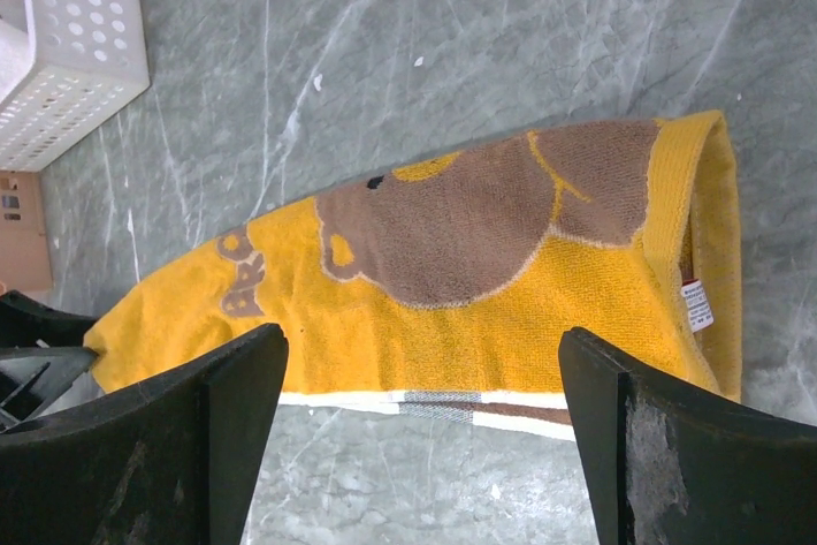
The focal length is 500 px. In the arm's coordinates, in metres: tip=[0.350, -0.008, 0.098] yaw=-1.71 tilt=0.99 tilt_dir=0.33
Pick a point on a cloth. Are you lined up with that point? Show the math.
Cloth: pixel (424, 273)
Where the gripper would land if it went straight down: (538, 313)
Error right in the image ≈ -0.059 m
Error up in the image ≈ 0.017 m
Image right, in the arm's axes = (cos(yaw), sin(yaw)) = (cos(-1.71), sin(-1.71)) = (-0.139, -0.990)
Image up, in the arm's axes = (-sin(yaw), cos(yaw)) = (0.990, -0.139)
Move = error right * image right + error up * image up = -0.059 * (-0.139, -0.990) + 0.017 * (0.990, -0.139) = (0.025, 0.056) m
New position = tip + move = (0.350, -0.008) + (0.025, 0.056) = (0.375, 0.048) m
Length of the move = sqrt(0.025^2 + 0.056^2) = 0.061 m
Lined up (within 0.02 m)? 0.061 >= 0.02, so no
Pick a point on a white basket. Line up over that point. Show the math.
White basket: pixel (85, 80)
Where the gripper would land if it went straight down: (538, 313)
Error right in the image ≈ -0.352 m
Error up in the image ≈ 0.162 m
Image right, in the arm's axes = (cos(yaw), sin(yaw)) = (cos(-1.71), sin(-1.71)) = (-0.139, -0.990)
Image up, in the arm's axes = (-sin(yaw), cos(yaw)) = (0.990, -0.139)
Move = error right * image right + error up * image up = -0.352 * (-0.139, -0.990) + 0.162 * (0.990, -0.139) = (0.209, 0.326) m
New position = tip + move = (0.350, -0.008) + (0.209, 0.326) = (0.559, 0.318) m
Length of the move = sqrt(0.209^2 + 0.326^2) = 0.387 m
Lined up before moving (within 0.02 m)? 0.387 >= 0.02, so no
